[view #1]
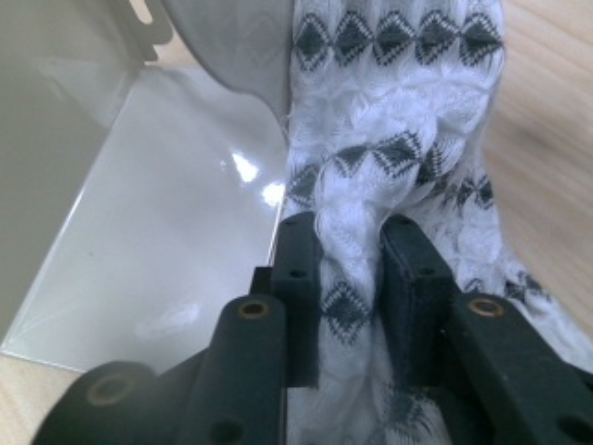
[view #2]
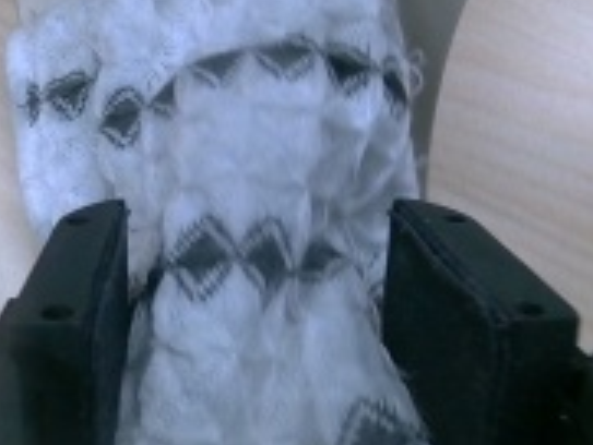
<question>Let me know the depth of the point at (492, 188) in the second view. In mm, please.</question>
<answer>Approximately 182 millimetres.</answer>
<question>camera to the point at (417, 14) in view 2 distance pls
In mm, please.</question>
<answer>Approximately 155 millimetres.</answer>
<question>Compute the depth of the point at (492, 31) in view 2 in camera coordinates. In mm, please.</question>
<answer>Approximately 205 millimetres.</answer>
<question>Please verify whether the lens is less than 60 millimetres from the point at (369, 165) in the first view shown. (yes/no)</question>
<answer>No.</answer>
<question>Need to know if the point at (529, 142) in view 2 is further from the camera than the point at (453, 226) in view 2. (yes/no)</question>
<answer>Yes.</answer>
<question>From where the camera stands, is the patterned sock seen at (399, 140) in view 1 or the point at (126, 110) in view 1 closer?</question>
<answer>The patterned sock seen at (399, 140) in view 1.</answer>
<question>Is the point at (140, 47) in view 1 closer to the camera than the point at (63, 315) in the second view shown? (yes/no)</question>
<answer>No.</answer>
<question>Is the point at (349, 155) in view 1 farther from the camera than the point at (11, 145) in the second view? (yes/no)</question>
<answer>No.</answer>
